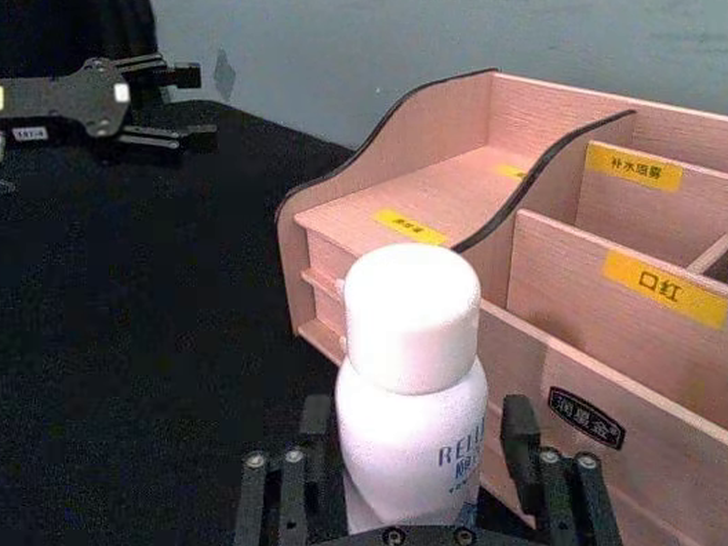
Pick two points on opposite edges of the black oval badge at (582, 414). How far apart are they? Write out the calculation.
Real size ≈ 2.9 cm
Edge pixels: (549, 393), (622, 441)
Size in the image = √((622 − 549)² + (441 − 393)²) = 87 px
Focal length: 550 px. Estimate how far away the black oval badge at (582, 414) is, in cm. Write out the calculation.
Depth = focal length × real size ÷ size in the image = 550 × 2.9 ÷ 87 = 18.3 cm
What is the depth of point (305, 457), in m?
0.136
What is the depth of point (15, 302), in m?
0.390
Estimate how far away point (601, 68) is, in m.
0.407
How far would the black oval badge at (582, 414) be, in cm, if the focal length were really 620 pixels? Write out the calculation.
Depth = focal length × real size ÷ size in the image = 620 × 2.9 ÷ 87 = 20.7 cm
